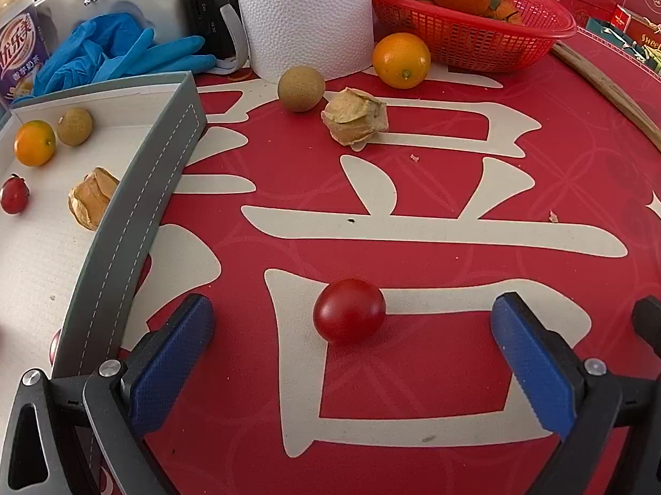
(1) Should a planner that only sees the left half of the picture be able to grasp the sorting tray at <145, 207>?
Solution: Yes
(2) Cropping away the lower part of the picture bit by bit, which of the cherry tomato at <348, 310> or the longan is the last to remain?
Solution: The longan
